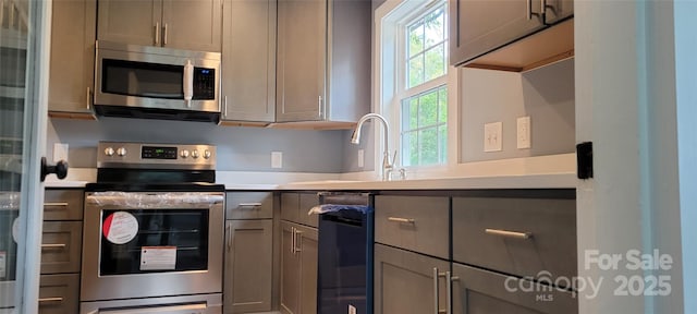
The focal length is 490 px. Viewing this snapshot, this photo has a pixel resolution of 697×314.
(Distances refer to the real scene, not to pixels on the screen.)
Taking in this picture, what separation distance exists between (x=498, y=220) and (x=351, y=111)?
7.29ft

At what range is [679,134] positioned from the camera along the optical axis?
0.49 meters

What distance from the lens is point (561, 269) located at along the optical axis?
97cm

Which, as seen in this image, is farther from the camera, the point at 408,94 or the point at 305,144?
the point at 305,144

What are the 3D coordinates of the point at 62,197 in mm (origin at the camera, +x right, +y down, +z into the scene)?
(-1548, 221, 2666)

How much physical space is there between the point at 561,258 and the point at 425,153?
6.04 ft

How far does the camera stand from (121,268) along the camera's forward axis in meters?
2.74

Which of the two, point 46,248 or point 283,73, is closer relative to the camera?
point 46,248

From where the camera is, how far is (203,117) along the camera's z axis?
10.9 feet

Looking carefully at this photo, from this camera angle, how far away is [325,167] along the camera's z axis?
381cm

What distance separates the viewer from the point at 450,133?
230 centimetres

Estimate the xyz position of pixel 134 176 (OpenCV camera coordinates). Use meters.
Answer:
(-1.40, 0.12, 3.21)

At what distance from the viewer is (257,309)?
3055mm

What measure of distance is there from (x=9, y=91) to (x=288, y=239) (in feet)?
6.41

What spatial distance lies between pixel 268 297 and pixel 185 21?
186cm

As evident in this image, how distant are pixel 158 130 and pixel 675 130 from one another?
336cm

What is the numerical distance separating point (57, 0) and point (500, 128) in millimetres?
2707

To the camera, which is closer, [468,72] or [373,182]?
[373,182]

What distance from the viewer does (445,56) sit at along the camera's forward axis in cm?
260

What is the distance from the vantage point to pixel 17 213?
45.4 inches

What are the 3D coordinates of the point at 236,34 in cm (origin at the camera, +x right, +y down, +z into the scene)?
(-75, -83, 333)

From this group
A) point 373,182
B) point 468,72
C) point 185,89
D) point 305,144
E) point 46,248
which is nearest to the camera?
point 373,182

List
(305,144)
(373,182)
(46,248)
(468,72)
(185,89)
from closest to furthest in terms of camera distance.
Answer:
(373,182) → (468,72) → (46,248) → (185,89) → (305,144)
